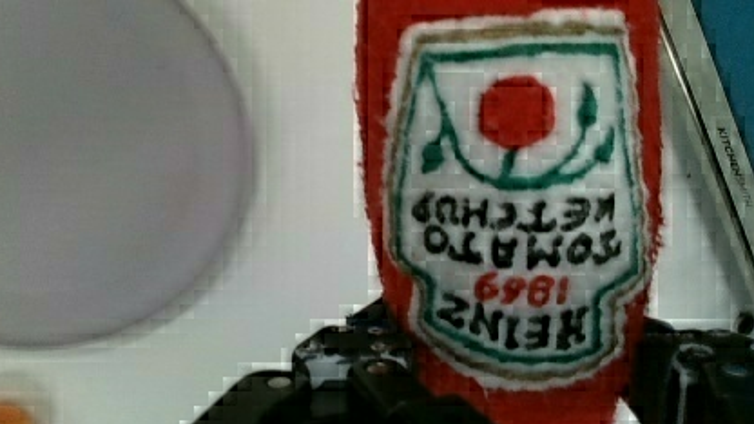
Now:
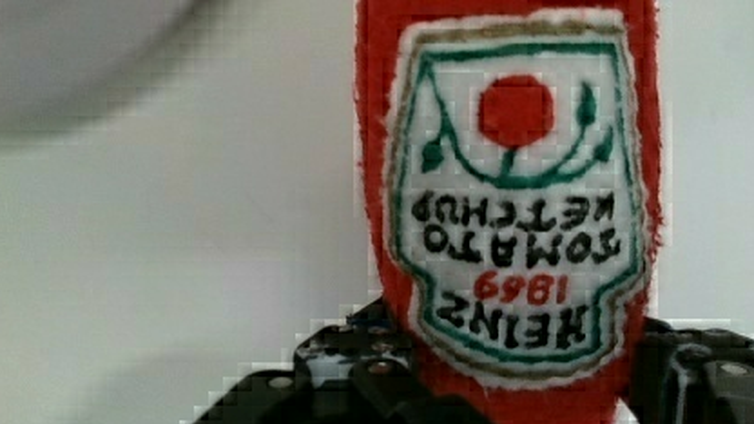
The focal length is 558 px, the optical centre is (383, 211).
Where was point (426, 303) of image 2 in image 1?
moved
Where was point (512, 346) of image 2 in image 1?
moved
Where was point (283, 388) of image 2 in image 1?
on the gripper
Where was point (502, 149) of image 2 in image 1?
moved
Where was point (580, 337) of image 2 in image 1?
moved
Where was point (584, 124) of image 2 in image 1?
moved
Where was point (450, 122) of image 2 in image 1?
moved
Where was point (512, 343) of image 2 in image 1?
moved
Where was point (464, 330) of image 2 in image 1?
moved
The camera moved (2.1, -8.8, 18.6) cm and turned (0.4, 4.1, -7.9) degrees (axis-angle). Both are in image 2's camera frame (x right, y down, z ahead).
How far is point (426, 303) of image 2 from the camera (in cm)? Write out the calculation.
Match in image 1: it moved, so can't triangulate
Depth by eye ≈ 11.8 cm
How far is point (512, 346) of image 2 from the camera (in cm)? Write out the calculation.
Match in image 1: it moved, so can't triangulate
Depth by eye ≈ 11.8 cm
